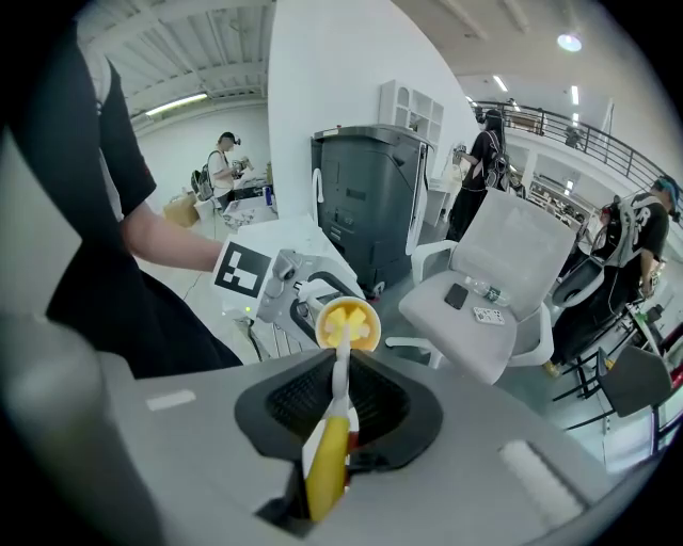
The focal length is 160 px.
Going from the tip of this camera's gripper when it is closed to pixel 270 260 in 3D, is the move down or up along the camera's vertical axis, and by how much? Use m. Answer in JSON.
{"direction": "up", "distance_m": 0.064}

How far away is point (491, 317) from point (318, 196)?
91.6 cm

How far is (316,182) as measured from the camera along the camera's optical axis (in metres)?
0.631

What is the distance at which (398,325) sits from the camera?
0.956 meters

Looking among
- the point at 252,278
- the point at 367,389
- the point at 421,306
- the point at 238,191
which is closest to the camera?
the point at 367,389

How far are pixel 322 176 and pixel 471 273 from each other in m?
0.960

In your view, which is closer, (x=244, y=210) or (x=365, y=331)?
(x=365, y=331)

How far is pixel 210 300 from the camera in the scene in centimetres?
124.4

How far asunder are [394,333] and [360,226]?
0.660 meters

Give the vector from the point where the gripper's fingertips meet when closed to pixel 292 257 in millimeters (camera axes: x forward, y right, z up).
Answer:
(89, -58, 69)

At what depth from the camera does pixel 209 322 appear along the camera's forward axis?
1.070 metres

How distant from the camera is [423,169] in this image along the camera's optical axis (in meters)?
0.773

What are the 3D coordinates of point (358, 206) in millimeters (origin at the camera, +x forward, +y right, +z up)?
(803, 68, 334)

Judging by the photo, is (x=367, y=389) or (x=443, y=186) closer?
(x=367, y=389)

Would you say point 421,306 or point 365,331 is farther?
point 421,306

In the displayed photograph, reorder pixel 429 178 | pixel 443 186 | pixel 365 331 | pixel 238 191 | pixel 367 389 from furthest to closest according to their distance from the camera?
pixel 443 186, pixel 238 191, pixel 429 178, pixel 365 331, pixel 367 389

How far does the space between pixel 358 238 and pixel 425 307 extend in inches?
20.37

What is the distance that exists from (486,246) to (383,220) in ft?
1.675

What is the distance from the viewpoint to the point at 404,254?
1109 millimetres

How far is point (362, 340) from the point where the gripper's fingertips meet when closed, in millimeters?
97

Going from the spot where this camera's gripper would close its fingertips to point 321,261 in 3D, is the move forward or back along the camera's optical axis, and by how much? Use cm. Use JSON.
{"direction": "forward", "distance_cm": 11.5}

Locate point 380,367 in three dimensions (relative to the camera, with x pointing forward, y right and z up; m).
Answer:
(0.070, 0.017, -0.047)

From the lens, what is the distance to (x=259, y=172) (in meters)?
2.462

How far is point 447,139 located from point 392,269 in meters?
2.598

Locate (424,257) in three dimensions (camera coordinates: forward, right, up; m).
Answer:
(0.583, 0.306, 0.049)

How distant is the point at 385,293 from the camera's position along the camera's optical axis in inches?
45.57

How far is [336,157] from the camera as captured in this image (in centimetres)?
75.5
